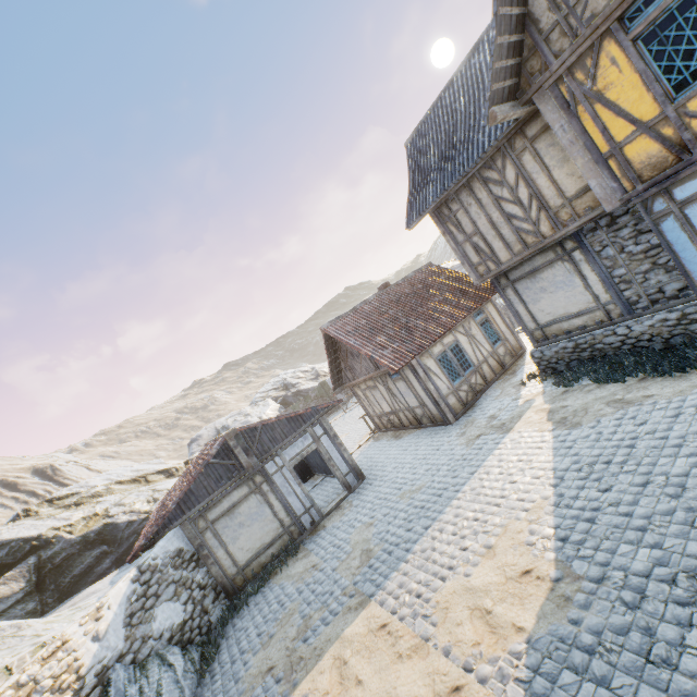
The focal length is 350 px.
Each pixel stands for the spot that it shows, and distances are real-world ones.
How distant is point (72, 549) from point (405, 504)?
61.6ft

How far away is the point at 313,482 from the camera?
682 inches

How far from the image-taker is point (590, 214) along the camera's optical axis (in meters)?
8.54

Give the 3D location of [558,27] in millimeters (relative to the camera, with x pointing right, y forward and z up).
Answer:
(4032, 6703, 6169)

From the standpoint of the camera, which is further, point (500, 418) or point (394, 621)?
point (500, 418)

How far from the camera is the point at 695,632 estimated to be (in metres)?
3.82

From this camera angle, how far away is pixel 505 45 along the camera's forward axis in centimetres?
688

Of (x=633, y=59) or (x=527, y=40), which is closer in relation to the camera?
(x=633, y=59)

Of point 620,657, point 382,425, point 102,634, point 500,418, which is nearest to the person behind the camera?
point 620,657

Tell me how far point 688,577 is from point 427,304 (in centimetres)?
1258

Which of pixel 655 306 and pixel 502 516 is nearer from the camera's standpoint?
pixel 502 516

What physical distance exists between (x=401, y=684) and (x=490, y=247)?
35.0 ft

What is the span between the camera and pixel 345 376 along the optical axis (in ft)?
57.1

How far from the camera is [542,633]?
4.74m

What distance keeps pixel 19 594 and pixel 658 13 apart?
92.5ft

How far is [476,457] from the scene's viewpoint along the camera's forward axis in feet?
32.8

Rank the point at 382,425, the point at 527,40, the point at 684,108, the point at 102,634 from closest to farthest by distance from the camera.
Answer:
the point at 684,108 → the point at 527,40 → the point at 102,634 → the point at 382,425

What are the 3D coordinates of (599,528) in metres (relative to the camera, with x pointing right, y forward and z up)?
(4.07, 5.64, -2.92)

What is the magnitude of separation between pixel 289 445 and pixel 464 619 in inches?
321

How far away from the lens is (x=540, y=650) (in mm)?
4562

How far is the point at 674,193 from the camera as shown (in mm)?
6621

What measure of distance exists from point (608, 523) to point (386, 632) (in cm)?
428

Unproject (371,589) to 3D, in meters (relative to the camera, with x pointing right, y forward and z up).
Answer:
(0.51, 7.61, -5.27)
